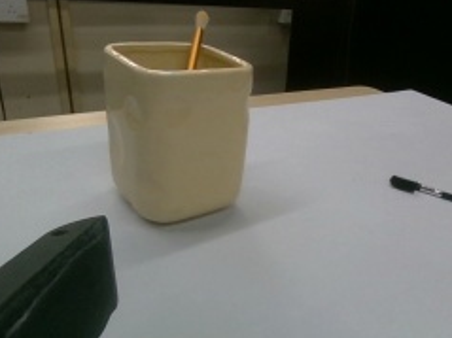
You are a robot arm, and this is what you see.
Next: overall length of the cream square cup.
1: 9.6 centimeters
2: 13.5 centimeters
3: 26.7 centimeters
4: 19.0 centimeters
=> 2
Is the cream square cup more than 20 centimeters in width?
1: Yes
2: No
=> 2
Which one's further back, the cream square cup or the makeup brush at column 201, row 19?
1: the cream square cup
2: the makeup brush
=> 2
